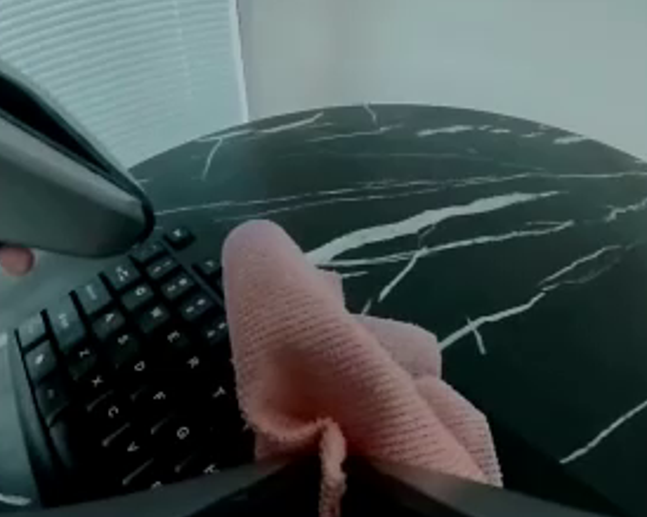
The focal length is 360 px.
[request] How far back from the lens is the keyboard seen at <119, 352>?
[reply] Somewhere near 14.6 centimetres.
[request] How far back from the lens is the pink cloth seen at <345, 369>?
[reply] Somewhere near 11.0 centimetres.
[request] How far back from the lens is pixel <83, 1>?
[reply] Somewhere near 61.9 centimetres.
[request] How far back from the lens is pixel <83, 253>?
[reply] Somewhere near 10.8 centimetres.
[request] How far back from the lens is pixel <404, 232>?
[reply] Somewhere near 24.0 centimetres.
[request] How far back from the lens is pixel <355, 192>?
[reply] Somewhere near 27.9 centimetres.
